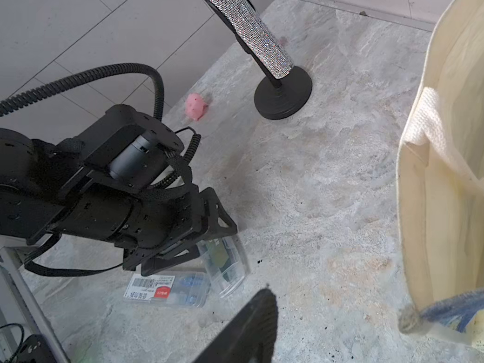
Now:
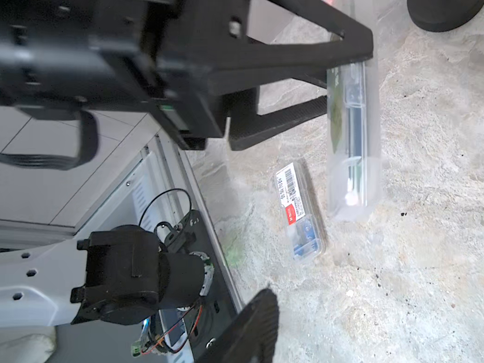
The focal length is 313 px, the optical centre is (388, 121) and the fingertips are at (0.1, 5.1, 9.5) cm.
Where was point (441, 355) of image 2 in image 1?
[294, 362]
